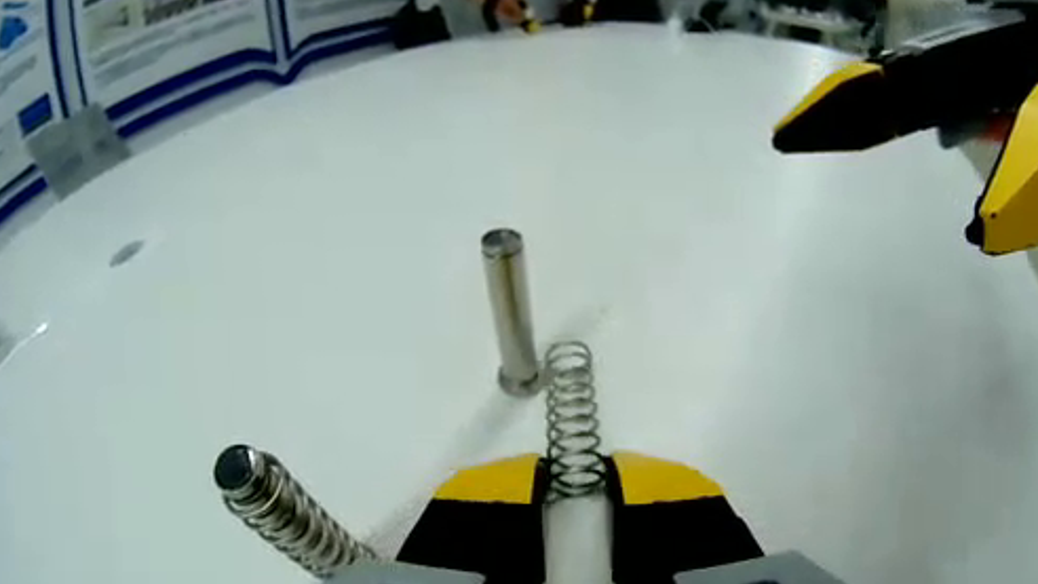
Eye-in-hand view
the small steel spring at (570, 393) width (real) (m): 0.016
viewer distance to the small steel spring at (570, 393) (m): 0.146
